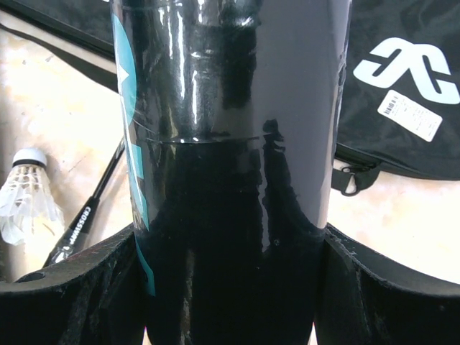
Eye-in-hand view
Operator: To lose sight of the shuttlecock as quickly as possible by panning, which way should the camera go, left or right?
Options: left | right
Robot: right
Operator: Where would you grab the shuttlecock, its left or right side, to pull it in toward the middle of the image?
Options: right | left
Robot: right
